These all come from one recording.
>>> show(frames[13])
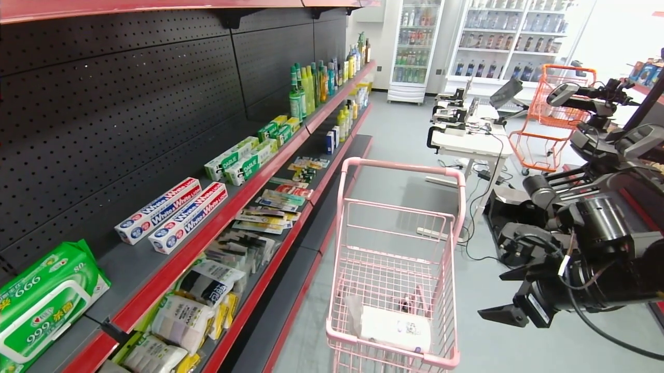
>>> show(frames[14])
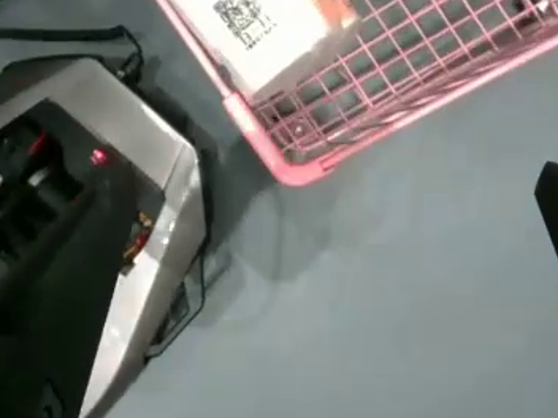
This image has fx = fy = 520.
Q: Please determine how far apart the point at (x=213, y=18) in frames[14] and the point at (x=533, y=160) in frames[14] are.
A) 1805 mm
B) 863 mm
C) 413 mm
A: B
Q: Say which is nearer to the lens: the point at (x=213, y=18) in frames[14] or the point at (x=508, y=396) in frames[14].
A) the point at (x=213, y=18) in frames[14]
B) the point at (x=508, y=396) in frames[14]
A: A
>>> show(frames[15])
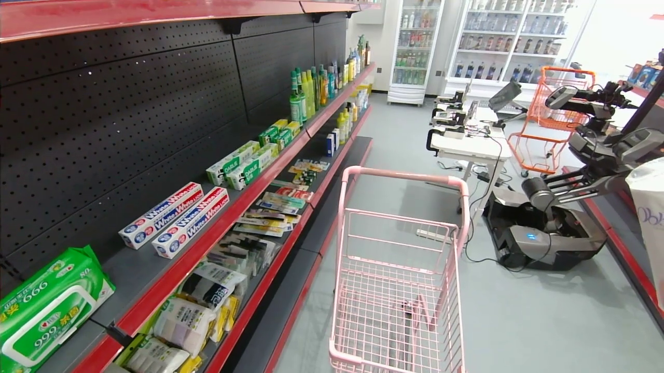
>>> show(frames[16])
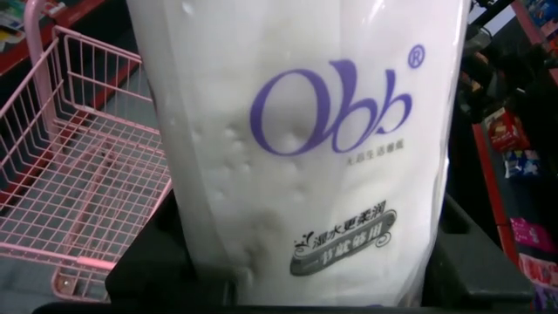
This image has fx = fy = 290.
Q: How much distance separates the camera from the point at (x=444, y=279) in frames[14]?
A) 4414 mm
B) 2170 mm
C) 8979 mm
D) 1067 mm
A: D
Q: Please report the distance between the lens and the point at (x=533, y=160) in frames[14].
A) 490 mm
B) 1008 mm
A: B
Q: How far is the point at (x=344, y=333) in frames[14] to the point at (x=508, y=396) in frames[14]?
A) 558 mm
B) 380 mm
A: B
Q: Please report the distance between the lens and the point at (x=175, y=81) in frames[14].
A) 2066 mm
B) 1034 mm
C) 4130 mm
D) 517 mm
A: B
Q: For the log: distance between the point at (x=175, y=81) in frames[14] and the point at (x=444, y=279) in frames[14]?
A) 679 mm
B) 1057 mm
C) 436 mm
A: A
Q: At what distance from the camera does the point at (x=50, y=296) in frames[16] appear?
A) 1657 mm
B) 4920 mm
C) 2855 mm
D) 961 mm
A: D
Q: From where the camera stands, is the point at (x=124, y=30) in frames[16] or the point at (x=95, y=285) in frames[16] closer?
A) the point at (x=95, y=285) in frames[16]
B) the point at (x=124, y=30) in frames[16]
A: A
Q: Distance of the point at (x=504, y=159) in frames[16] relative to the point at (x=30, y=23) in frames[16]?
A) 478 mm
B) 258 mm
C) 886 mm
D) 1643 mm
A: D
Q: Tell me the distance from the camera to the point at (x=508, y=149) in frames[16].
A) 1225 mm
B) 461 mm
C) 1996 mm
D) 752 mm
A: A
